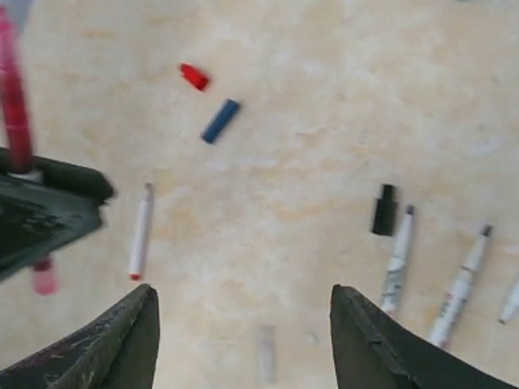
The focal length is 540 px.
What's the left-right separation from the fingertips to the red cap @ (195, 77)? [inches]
2.0 inches left
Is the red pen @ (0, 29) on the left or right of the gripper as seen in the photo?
left
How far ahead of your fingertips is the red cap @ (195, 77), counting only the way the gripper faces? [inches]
around 12.6 inches
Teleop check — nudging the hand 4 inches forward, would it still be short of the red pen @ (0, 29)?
no
